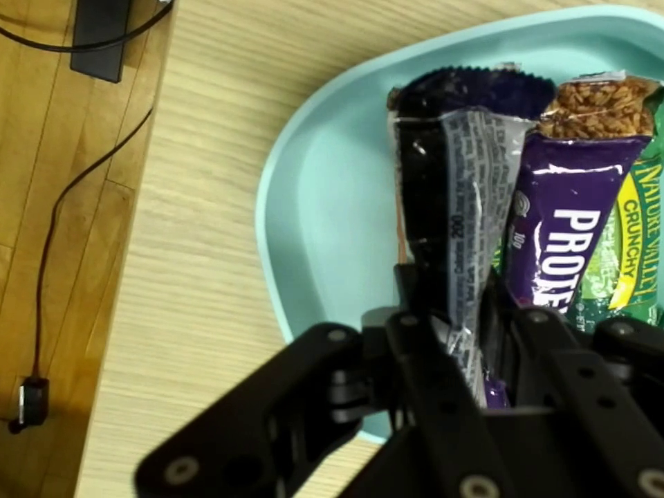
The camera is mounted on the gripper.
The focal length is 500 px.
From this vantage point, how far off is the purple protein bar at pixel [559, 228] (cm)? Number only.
18.6
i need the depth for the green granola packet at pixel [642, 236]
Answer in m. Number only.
0.202
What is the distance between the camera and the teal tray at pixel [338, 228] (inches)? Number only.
8.8
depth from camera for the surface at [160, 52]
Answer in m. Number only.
0.851
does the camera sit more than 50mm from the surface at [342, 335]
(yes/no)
Yes.
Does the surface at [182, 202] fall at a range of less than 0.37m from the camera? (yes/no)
Yes.
